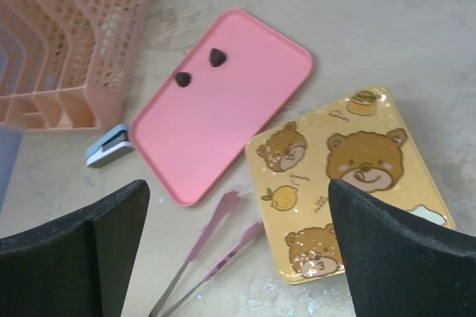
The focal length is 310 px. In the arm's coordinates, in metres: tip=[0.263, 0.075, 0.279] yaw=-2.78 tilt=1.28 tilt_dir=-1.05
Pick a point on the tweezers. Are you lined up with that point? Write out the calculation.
Tweezers: at (227, 204)
Going straight down, the gripper lands at: (339, 230)
Offset right in the image ~ -0.149 m
Offset up in the image ~ 0.042 m
Image right, in the arm's axes = (cos(yaw), sin(yaw)) = (cos(-2.78), sin(-2.78)) = (-0.935, -0.354)
Image up, in the arm's axes = (-sin(yaw), cos(yaw)) = (0.354, -0.935)
Move = offset right * image right + offset up * image up = -0.149 * (-0.935, -0.354) + 0.042 * (0.354, -0.935) = (0.154, 0.013) m
Goal = tip + move = (0.263, 0.075) + (0.154, 0.013) = (0.417, 0.088) m
Length of the move = sqrt(0.154**2 + 0.013**2) = 0.155 m
Lined up (within 0.02 m)? 0.155 >= 0.02, so no
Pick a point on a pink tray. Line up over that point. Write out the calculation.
Pink tray: at (198, 121)
Going straight down, the gripper lands at: (339, 230)
Offset right in the image ~ -0.210 m
Offset up in the image ~ 0.189 m
Image right, in the arm's axes = (cos(yaw), sin(yaw)) = (cos(-2.78), sin(-2.78)) = (-0.935, -0.354)
Image up, in the arm's axes = (-sin(yaw), cos(yaw)) = (0.354, -0.935)
Move = offset right * image right + offset up * image up = -0.210 * (-0.935, -0.354) + 0.189 * (0.354, -0.935) = (0.263, -0.102) m
Goal = tip + move = (0.263, 0.075) + (0.263, -0.102) = (0.526, -0.027) m
Length of the move = sqrt(0.263**2 + (-0.102)**2) = 0.282 m
Already lined up (within 0.02 m)? 0.282 >= 0.02, so no
